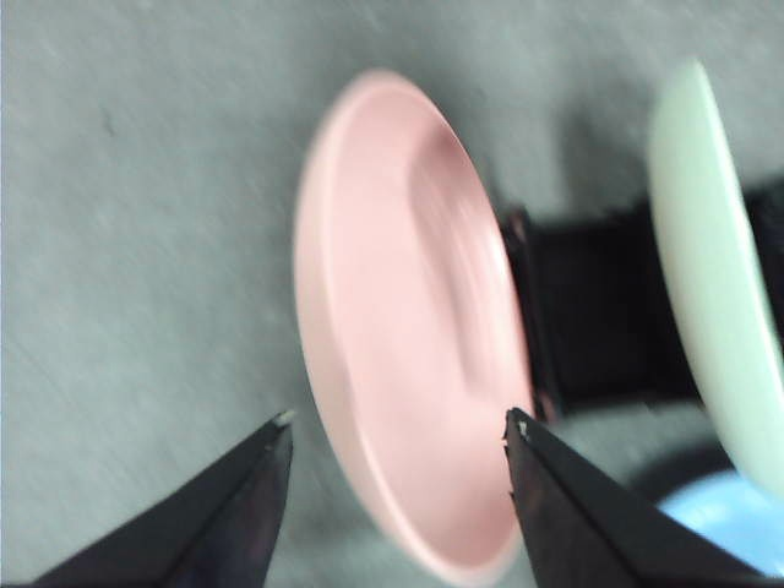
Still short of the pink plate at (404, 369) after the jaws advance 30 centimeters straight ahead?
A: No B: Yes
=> A
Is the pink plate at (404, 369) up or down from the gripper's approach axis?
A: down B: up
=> A
